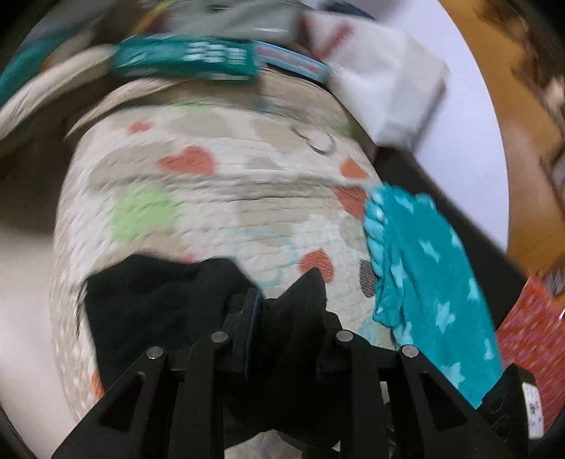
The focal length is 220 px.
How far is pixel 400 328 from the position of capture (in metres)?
0.31

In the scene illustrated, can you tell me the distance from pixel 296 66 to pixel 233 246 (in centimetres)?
51.9

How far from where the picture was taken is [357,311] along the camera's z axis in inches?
12.92

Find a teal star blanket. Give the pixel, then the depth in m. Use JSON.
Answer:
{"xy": [430, 274], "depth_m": 0.301}

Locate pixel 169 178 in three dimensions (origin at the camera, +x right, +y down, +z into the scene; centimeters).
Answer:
(-15.7, -8.3, 26.7)

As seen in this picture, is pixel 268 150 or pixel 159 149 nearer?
pixel 159 149

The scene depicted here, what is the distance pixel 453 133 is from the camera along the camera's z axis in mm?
445

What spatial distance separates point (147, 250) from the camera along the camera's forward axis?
0.714 ft

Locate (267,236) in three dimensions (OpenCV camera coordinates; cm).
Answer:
(-2.0, -0.3, 31.5)

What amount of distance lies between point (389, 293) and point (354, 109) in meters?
0.49

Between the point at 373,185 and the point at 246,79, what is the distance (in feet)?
1.25

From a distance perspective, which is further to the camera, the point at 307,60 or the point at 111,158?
the point at 307,60

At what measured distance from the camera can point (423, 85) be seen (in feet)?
1.23

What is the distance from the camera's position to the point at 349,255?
374 millimetres

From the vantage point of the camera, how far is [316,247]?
34.8 cm

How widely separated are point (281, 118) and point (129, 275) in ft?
1.51

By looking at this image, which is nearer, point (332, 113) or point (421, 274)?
point (421, 274)

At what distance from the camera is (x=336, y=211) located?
40.0 centimetres

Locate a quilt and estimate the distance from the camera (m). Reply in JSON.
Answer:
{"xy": [225, 219], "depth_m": 0.292}
